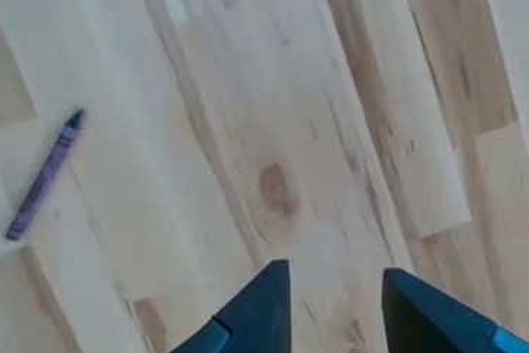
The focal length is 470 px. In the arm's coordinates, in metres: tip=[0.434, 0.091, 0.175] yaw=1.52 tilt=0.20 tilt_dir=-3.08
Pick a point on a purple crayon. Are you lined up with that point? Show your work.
Purple crayon: at (28, 209)
Spot straight below the gripper: (326, 187)
Gap right in the image ≈ -0.182 m
Gap up in the image ≈ -0.013 m
Image right, in the arm's axes = (cos(yaw), sin(yaw)) = (cos(1.52), sin(1.52)) = (0.051, 0.999)
Image up, in the arm's axes = (-sin(yaw), cos(yaw)) = (-0.999, 0.051)
Move = gap right × image right + gap up × image up = -0.182 × (0.051, 0.999) + (-0.013) × (-0.999, 0.051) = (0.004, -0.182) m
New position = tip + move = (0.434, 0.091) + (0.004, -0.182) = (0.438, -0.091) m
Length of the move = √(0.004² + (-0.182)²) = 0.182 m
Lined up (within 0.02 m)? 0.182 ≥ 0.02, so no
